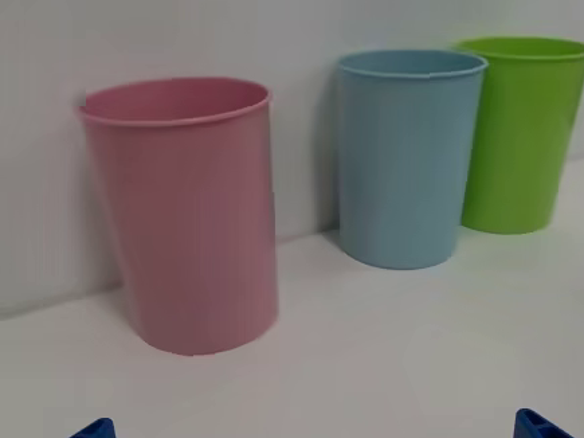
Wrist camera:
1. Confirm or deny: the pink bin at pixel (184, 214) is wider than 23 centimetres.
no
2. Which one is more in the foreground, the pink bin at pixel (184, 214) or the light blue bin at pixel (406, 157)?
the pink bin
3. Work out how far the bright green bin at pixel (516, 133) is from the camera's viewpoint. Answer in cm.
61.7 centimetres
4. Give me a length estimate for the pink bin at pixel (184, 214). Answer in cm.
26.7 centimetres
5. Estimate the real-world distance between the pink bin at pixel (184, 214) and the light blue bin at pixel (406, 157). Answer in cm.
24.8 centimetres
